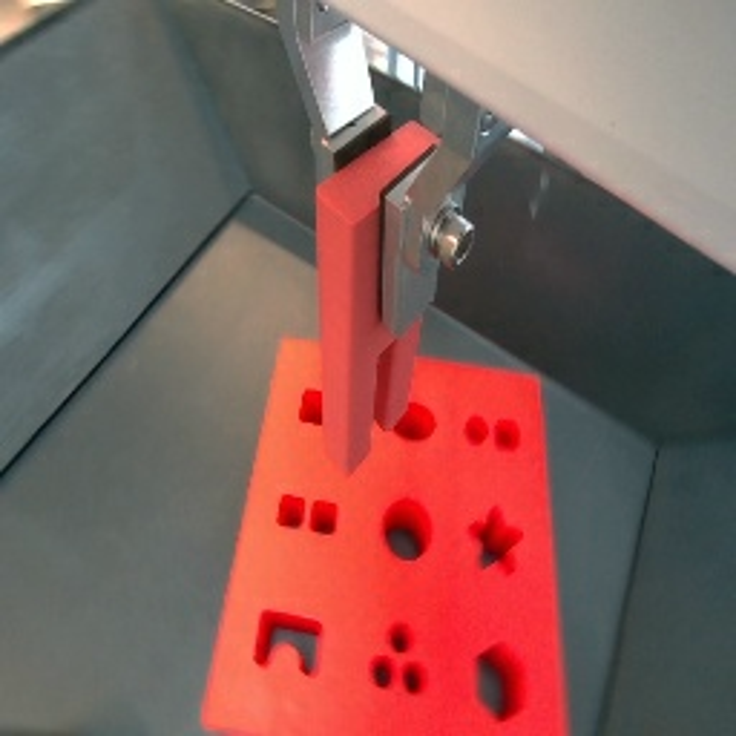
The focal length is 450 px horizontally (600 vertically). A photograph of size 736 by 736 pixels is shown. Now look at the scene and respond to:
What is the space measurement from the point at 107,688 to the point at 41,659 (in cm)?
5.6

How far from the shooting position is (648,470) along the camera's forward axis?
1.350 feet

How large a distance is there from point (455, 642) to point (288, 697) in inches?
4.47

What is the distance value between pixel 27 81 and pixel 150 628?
39.0 cm

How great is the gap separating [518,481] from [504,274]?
0.155 metres

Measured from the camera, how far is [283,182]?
20.41 inches

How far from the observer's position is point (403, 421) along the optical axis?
39.4cm

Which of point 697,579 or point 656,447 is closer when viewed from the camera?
point 697,579

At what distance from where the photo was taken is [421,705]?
11.29 inches

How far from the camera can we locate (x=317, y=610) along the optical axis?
309mm

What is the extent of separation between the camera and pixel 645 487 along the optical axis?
1.328 ft

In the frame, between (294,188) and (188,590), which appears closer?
(188,590)

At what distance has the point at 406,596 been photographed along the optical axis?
31.4 centimetres

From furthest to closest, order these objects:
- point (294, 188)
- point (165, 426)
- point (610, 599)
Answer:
point (294, 188)
point (165, 426)
point (610, 599)

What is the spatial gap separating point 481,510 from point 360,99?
27.3 centimetres

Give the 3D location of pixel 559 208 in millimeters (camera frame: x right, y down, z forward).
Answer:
(169, -101, 377)

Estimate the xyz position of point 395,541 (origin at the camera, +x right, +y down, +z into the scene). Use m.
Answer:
(0.029, 0.107, 0.367)

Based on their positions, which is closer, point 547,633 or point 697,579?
point 547,633

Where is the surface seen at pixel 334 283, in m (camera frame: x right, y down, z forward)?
(-0.007, -0.018, 0.128)

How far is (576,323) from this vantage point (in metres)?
0.411

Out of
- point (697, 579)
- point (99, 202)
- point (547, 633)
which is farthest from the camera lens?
point (99, 202)

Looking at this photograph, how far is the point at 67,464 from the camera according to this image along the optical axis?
40.0 cm

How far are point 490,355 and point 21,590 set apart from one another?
44.2 cm
